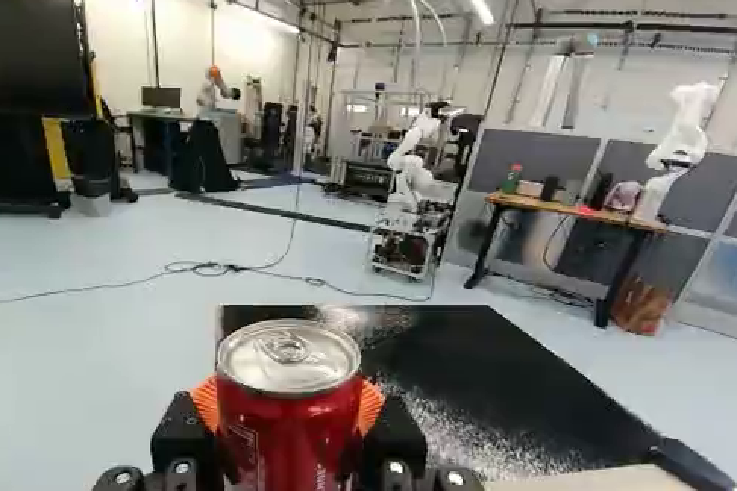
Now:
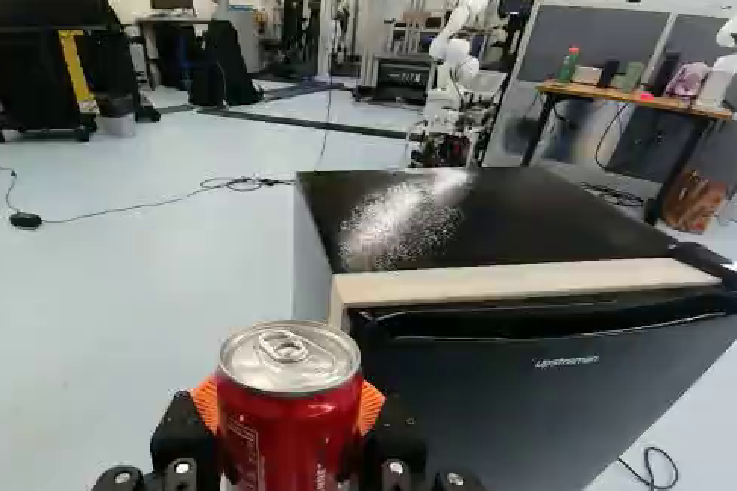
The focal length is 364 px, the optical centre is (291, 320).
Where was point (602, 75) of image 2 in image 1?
[544, 189]
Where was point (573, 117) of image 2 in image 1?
[521, 223]
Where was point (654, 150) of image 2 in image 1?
[598, 256]
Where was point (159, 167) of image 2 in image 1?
[127, 247]
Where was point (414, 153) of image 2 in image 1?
[377, 247]
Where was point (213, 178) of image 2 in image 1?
[178, 261]
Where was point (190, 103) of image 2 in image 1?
[169, 188]
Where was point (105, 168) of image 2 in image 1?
[69, 246]
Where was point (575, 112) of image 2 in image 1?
[522, 219]
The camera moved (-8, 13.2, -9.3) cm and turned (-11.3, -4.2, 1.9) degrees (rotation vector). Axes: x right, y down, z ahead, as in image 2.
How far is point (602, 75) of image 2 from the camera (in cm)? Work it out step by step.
Match in image 1: (544, 189)
Lens distortion: too large to triangulate
Depth ≈ 242.9 cm
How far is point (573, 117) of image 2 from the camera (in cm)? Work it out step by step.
Match in image 1: (521, 223)
Lens distortion: small
Corrected for the turn = (521, 223) rotated by (11.3, 4.2, -1.9) degrees = (576, 123)
Parallax in y = 123 - 117 = 6 px, too small to triangulate
Depth ≈ 280.8 cm
